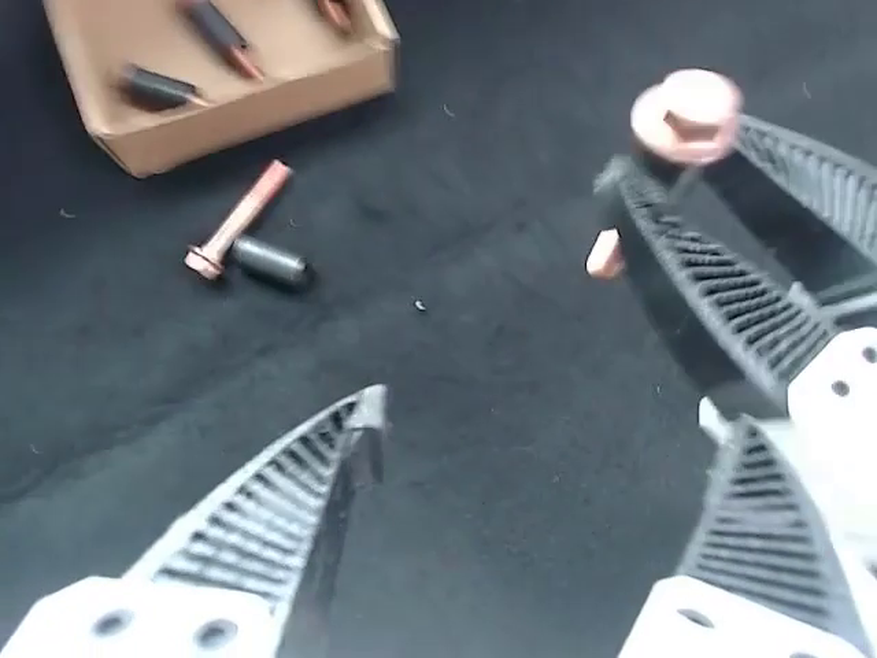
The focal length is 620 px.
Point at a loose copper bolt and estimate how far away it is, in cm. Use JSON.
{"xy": [240, 221], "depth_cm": 33.0}
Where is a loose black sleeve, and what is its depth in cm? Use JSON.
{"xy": [267, 262], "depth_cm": 32.6}
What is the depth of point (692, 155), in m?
0.126
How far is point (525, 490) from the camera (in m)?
0.301
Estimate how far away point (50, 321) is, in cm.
32.0
